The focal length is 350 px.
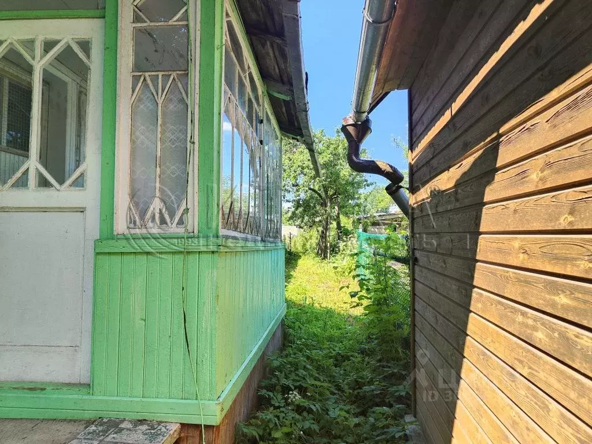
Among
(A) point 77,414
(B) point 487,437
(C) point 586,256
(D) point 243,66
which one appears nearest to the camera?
(C) point 586,256

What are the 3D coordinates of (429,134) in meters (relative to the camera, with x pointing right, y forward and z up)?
(1.08, 2.82, 0.70)

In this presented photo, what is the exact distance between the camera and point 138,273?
208 centimetres

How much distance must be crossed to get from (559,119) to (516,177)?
318mm

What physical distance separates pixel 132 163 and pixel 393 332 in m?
4.01

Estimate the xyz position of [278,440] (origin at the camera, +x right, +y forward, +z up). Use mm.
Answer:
(-124, 2535, -1582)

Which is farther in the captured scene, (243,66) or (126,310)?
(243,66)

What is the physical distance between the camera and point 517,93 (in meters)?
1.51

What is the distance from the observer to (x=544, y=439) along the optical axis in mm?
1235

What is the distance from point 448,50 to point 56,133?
2658mm

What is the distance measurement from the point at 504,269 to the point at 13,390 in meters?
2.78

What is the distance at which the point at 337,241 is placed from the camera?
15.8 meters

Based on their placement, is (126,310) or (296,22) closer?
(126,310)

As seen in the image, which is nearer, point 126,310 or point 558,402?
point 558,402

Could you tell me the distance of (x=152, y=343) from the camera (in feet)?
6.72

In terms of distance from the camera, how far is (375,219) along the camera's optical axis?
1775 centimetres

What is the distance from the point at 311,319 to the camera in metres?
6.53

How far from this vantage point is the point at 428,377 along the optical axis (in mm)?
2770

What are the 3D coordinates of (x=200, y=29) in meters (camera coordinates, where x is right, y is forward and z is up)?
(-0.58, 2.12, 1.17)

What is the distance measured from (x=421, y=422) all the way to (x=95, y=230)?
9.54 ft

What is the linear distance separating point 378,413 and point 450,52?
3.04 meters

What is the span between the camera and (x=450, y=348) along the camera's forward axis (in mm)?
2250

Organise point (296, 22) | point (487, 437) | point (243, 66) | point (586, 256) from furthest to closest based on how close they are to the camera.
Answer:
1. point (243, 66)
2. point (296, 22)
3. point (487, 437)
4. point (586, 256)
